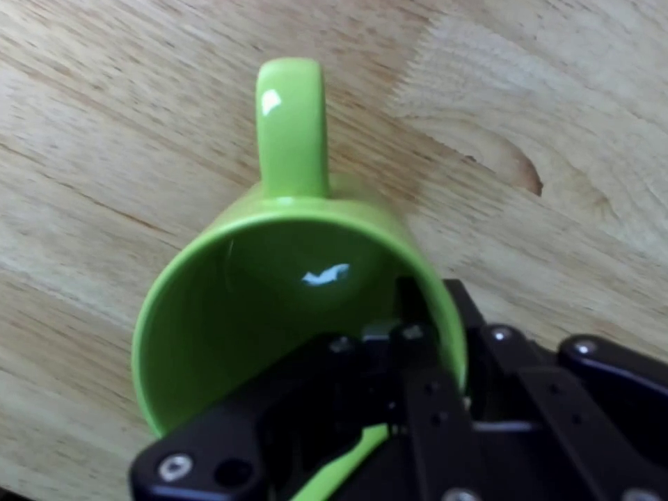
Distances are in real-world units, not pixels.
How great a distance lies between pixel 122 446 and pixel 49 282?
97mm

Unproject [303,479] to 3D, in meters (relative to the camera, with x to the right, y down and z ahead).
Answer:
(-0.006, 0.048, 0.106)

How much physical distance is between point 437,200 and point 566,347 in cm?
12.8

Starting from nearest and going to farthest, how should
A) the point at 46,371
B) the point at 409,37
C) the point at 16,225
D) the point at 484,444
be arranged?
the point at 484,444
the point at 409,37
the point at 16,225
the point at 46,371

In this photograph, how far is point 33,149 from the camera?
234 mm

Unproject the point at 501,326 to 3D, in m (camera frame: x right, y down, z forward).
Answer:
(0.043, 0.019, 0.130)

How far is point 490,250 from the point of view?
245 millimetres

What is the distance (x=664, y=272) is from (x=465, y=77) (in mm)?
137

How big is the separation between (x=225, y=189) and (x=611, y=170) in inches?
7.06

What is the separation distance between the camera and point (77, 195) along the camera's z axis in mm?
240

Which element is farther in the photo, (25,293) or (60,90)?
(25,293)

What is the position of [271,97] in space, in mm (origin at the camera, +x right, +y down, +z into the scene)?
(-17, -41, 137)

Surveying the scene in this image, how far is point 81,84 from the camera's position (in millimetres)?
227

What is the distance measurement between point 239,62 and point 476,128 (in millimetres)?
109

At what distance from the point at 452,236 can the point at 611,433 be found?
16.3cm

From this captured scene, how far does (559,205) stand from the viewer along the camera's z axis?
0.785ft

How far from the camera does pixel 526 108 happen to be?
22.8cm

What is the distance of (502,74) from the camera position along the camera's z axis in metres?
0.22

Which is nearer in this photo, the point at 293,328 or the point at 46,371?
the point at 293,328

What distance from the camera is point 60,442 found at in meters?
0.28

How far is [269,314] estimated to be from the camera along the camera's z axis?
0.711 ft

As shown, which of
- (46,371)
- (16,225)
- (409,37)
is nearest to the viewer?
(409,37)
